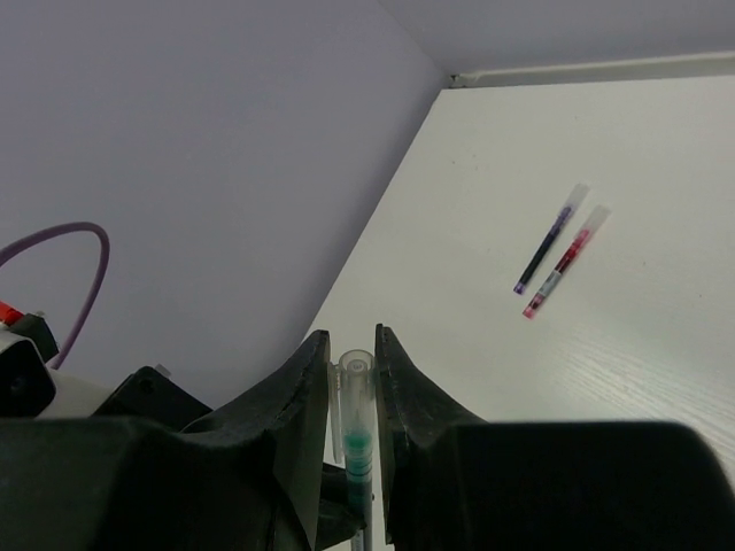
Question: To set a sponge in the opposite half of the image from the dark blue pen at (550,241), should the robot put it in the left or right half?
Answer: left

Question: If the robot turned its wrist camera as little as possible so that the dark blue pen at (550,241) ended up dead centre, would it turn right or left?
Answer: right

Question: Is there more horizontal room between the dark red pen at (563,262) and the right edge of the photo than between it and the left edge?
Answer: no

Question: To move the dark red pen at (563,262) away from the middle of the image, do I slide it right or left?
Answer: right

